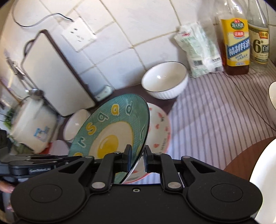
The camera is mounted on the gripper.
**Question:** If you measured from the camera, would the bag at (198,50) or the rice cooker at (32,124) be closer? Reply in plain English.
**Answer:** The bag is closer to the camera.

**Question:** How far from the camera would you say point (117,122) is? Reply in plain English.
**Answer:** Looks like 20.8 centimetres.

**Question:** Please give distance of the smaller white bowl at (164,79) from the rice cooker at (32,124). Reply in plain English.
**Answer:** Best guess: 57.9 centimetres.

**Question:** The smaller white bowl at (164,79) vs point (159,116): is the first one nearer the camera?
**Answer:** No.

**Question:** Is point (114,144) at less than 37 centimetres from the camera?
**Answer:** Yes.

